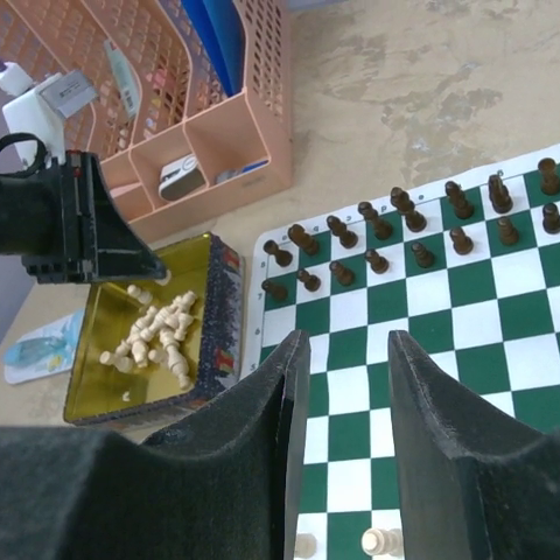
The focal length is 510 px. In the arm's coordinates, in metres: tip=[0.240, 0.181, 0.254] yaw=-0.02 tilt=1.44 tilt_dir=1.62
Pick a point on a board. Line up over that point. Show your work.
Board: at (520, 314)
Spot straight below the gripper: (516, 473)
Offset right in the image: about 0.022 m
Offset up in the image: about 0.112 m
Image right, in the arm's axes = (cos(yaw), sin(yaw)) = (cos(-0.02), sin(-0.02)) = (1.000, -0.020)
Image up, in the arm's axes = (-sin(yaw), cos(yaw)) = (0.020, 1.000)
Move = offset right * image right + offset up * image up = 0.022 * (1.000, -0.020) + 0.112 * (0.020, 1.000) = (0.024, 0.112) m
Goal = tip + move = (0.240, 0.181) + (0.024, 0.112) = (0.264, 0.293) m
Distance to move = sqrt(0.024^2 + 0.112^2) = 0.115 m
Lined up before moving (within 0.02 m)? 0.115 >= 0.02, so no
